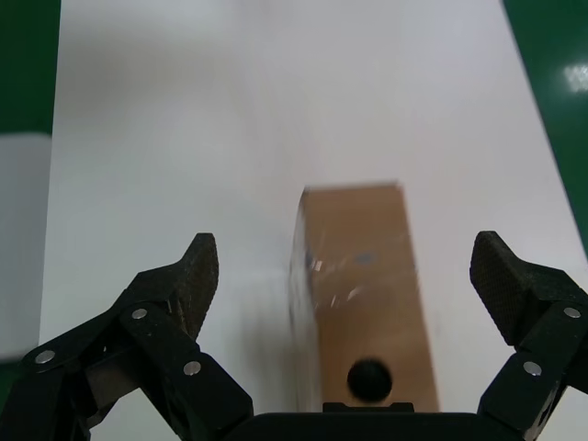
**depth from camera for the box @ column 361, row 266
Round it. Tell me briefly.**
The range from the camera to the box @ column 361, row 266 is 20 centimetres.

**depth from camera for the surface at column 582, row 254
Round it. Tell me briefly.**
The range from the camera to the surface at column 582, row 254 is 41 centimetres.

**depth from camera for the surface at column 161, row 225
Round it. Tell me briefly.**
The range from the camera to the surface at column 161, row 225 is 44 centimetres.

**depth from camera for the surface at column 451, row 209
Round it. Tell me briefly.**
The range from the camera to the surface at column 451, row 209 is 43 centimetres.

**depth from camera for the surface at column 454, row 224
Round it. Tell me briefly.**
The range from the camera to the surface at column 454, row 224 is 43 centimetres.

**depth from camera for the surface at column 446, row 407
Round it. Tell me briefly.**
The range from the camera to the surface at column 446, row 407 is 37 centimetres.

